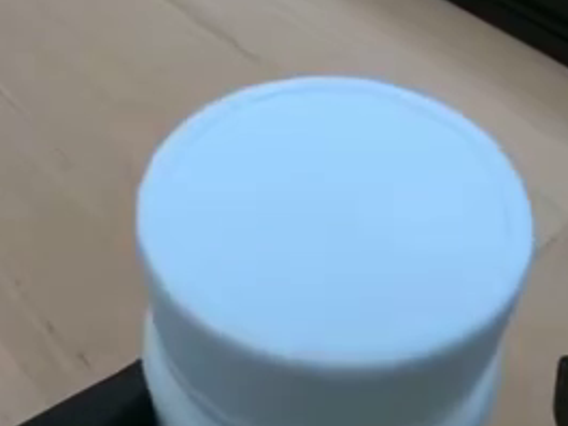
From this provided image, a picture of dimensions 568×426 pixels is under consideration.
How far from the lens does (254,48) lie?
200mm

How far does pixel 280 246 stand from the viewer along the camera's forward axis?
0.060 meters

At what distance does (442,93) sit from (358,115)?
124mm

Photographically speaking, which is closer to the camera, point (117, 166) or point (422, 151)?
point (422, 151)

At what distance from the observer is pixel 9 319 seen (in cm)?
13.7

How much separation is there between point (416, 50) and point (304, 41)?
0.105 feet

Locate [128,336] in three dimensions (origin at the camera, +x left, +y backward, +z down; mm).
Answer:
(30, -135, 24)

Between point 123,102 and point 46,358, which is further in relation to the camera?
point 123,102

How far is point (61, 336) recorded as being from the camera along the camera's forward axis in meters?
0.135

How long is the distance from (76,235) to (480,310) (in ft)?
0.375

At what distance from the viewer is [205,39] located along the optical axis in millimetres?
202

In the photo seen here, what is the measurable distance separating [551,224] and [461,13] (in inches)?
3.38

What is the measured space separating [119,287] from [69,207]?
26 mm

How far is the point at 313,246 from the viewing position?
6.0 centimetres

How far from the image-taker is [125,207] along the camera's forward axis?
159 mm

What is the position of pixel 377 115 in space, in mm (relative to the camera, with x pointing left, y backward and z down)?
(-9, -71, -10)

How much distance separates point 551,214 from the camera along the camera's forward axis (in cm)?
15.9

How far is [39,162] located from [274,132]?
0.113 metres

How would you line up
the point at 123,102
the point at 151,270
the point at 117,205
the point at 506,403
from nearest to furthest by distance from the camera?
the point at 151,270, the point at 506,403, the point at 117,205, the point at 123,102

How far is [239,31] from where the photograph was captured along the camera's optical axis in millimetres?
206

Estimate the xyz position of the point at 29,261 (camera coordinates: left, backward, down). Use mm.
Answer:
(54, -147, 10)

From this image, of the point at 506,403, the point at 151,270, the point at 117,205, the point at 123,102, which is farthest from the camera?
the point at 123,102

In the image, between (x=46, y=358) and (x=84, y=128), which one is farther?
(x=84, y=128)
